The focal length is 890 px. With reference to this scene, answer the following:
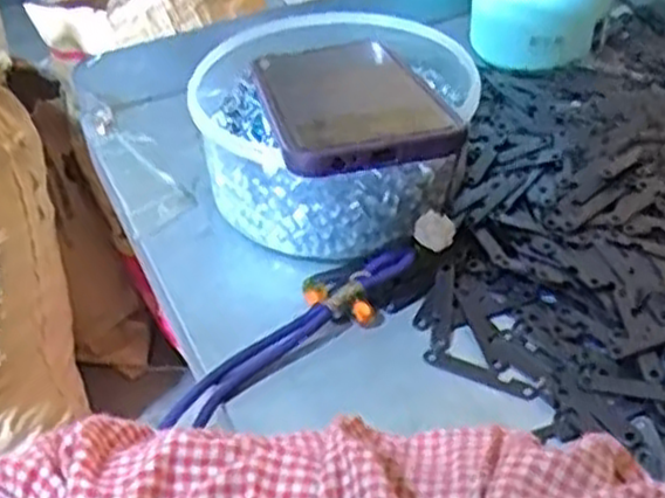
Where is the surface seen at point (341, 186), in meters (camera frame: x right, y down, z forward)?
(0.004, -0.031, 0.438)

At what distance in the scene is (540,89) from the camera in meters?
0.554

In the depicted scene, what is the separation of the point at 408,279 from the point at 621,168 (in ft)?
0.453

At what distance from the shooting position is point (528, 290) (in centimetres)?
42.2

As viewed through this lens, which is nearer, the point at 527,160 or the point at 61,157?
the point at 527,160

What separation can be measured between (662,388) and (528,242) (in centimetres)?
10.3

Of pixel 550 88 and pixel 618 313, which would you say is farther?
pixel 550 88

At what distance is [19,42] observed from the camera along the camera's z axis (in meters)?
2.657

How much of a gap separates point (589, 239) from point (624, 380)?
87 mm

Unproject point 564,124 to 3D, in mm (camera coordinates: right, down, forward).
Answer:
(135, -72, 515)

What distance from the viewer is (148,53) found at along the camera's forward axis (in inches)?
22.81

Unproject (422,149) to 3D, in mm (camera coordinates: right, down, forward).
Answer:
(39, -43, 384)

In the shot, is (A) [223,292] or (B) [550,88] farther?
(B) [550,88]

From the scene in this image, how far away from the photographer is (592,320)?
0.400m

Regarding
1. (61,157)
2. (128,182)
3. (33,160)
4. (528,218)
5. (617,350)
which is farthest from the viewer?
(61,157)

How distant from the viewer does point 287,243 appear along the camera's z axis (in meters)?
0.455

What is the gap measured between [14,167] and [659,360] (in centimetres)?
98.0

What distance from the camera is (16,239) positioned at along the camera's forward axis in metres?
1.196

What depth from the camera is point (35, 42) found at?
2.722m

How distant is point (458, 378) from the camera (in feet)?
1.293

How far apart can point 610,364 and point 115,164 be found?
32.1 centimetres

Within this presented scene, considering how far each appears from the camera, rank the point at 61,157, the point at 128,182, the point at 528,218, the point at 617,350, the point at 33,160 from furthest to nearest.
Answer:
the point at 61,157 → the point at 33,160 → the point at 128,182 → the point at 528,218 → the point at 617,350

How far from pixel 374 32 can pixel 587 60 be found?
0.518 ft
